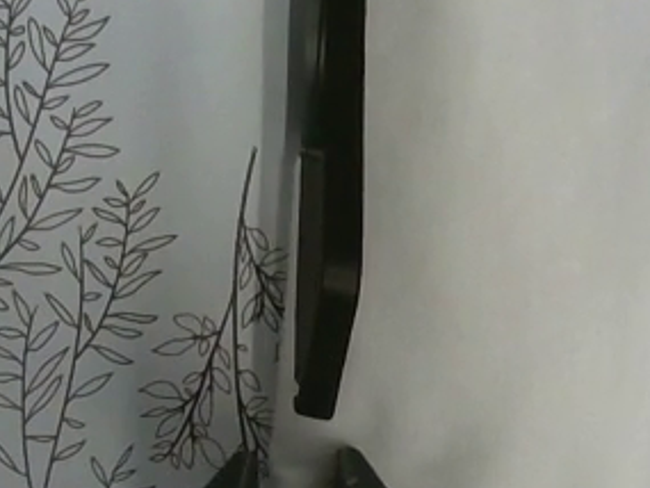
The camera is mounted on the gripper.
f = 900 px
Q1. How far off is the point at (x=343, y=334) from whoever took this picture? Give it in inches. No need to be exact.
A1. Looks like 5 inches.

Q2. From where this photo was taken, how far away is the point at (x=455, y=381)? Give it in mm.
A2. It's roughly 147 millimetres from the lens.

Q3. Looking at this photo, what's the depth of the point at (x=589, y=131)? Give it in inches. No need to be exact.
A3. 6 inches, roughly.

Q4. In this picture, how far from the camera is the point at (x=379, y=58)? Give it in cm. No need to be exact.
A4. The depth is 14 centimetres.

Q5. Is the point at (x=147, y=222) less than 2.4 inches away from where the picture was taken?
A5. No

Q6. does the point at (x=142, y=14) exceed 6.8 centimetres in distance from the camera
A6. Yes

